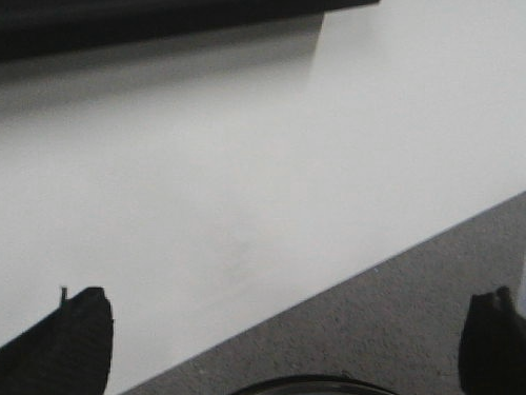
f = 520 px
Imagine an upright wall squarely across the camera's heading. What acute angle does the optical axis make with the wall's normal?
31°
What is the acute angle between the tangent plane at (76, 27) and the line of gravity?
28°
